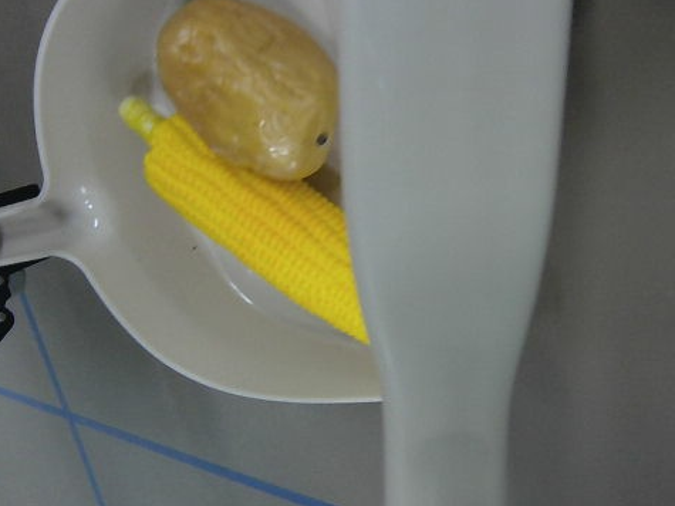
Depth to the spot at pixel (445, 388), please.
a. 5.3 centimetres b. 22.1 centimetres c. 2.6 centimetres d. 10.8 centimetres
d. 10.8 centimetres
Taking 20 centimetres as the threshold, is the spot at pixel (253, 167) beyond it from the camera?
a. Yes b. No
a. Yes
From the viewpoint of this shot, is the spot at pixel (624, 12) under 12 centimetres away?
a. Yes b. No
b. No
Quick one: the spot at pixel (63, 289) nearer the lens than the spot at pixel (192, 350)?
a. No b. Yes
a. No
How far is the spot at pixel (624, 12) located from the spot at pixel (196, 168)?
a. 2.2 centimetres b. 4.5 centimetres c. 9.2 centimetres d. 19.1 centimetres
d. 19.1 centimetres
